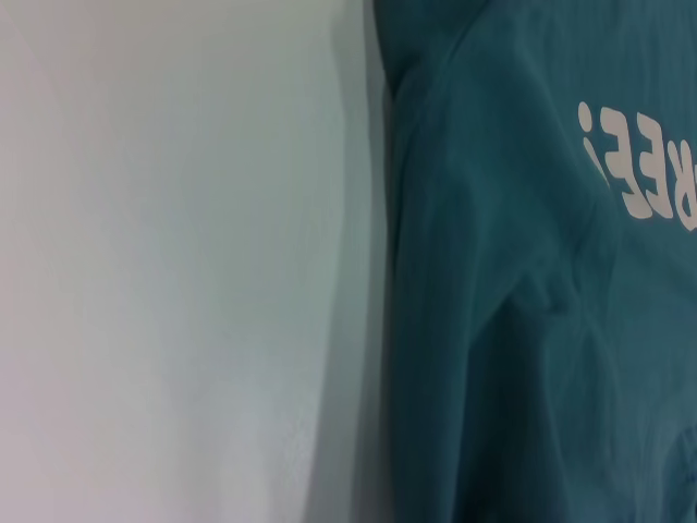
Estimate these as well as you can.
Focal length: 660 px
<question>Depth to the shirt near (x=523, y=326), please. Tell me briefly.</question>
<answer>21.6 cm or so.</answer>
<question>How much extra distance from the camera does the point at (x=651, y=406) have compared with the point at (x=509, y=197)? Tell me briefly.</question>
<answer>7.8 cm.</answer>
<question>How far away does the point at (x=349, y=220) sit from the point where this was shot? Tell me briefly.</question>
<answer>18.9 cm or so.</answer>
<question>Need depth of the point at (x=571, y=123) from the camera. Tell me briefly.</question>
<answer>I'd estimate 27.6 cm.</answer>
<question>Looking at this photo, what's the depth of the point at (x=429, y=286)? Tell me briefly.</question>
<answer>Depth: 18.8 cm.</answer>
